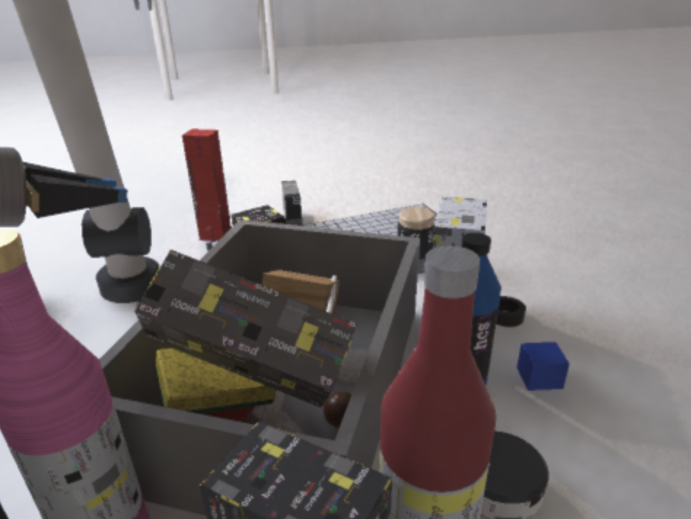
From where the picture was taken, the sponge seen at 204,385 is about 519 mm away.
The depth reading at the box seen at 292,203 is 1009 mm.
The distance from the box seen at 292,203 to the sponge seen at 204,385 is 539 mm.
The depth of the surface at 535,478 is 494 mm.
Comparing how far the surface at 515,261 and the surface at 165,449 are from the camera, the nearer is the surface at 165,449.
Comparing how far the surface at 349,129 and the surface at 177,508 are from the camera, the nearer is the surface at 177,508.
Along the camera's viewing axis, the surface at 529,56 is 2651 mm out.
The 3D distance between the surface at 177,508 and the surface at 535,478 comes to 335 mm.
